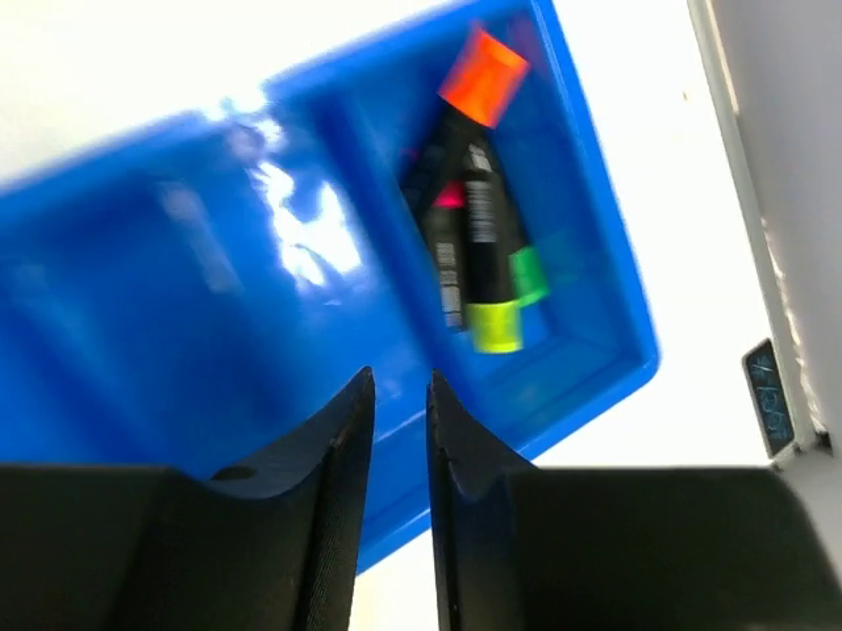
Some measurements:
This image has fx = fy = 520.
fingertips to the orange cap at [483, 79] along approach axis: 5.8 inches
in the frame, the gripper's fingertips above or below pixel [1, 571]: above
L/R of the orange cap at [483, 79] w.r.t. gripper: right
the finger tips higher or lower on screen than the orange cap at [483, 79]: lower
